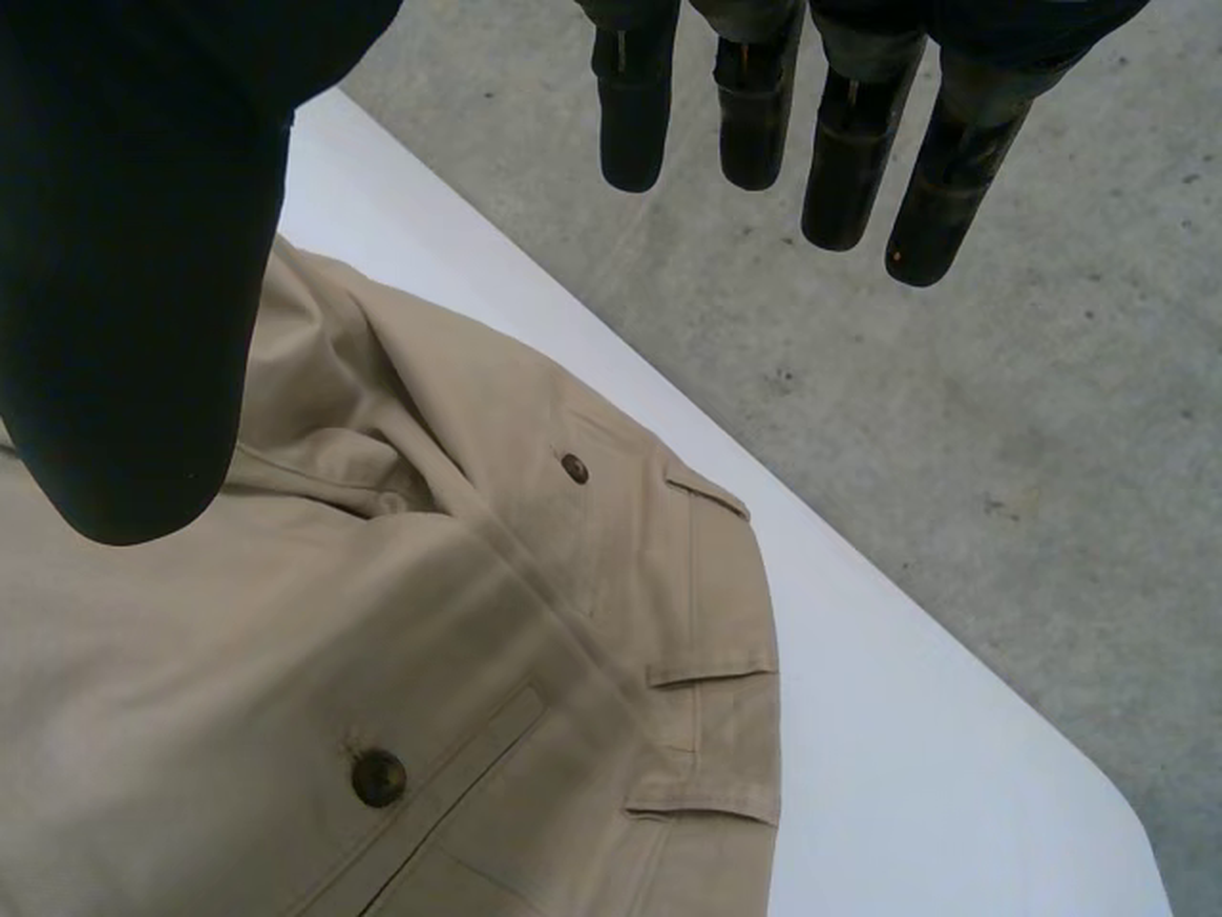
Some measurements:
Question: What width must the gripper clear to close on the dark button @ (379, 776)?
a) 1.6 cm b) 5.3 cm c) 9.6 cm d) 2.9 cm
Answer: a) 1.6 cm

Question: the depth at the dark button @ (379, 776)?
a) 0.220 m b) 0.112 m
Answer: a) 0.220 m

